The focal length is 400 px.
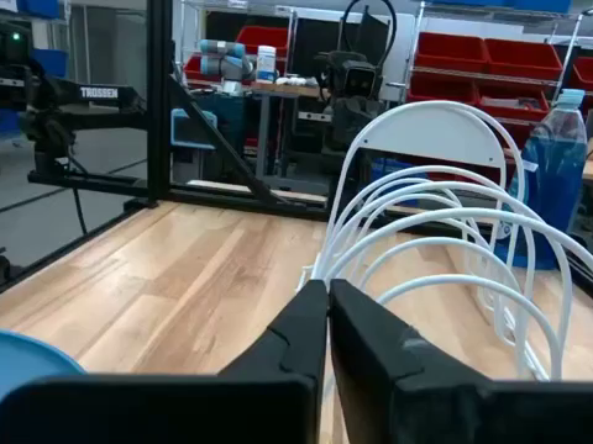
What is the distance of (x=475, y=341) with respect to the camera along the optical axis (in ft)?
1.407

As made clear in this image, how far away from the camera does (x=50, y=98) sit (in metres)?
0.772

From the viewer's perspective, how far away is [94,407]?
3.4 centimetres

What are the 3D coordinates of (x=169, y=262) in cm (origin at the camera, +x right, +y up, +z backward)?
(-17.5, -5.5, -54.7)

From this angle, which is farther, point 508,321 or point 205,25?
point 205,25

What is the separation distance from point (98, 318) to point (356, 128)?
392mm

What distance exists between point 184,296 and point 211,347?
0.343 ft

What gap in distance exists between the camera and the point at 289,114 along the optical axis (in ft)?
10.138

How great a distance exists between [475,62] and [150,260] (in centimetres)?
336.3

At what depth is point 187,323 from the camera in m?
0.412

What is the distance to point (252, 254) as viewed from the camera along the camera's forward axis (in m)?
0.599

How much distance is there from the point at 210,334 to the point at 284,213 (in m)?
0.420

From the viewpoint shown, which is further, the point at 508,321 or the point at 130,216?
the point at 130,216

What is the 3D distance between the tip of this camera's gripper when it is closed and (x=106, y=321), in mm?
364

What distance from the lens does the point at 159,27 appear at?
0.704m

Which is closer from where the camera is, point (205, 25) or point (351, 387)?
point (351, 387)

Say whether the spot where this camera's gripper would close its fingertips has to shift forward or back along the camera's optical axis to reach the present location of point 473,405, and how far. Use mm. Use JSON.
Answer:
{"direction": "back", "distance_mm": 70}

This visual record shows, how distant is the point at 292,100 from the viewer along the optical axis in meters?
3.058

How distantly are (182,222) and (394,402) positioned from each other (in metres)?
0.682

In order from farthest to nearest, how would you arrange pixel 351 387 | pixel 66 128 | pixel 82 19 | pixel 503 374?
1. pixel 82 19
2. pixel 66 128
3. pixel 503 374
4. pixel 351 387

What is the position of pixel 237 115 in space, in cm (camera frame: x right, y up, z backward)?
(-41.4, 74.9, -279.4)

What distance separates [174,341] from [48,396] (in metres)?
0.374

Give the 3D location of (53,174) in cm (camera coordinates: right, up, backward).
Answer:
(-51.2, 10.0, -82.5)

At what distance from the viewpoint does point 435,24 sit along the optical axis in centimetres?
327.4

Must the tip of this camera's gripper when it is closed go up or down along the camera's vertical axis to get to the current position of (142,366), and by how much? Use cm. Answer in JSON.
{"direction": "down", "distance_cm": 10.8}

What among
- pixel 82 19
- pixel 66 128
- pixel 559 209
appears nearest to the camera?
pixel 559 209

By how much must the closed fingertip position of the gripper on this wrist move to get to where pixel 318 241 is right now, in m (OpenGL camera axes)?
(0.027, -0.013, -0.566)
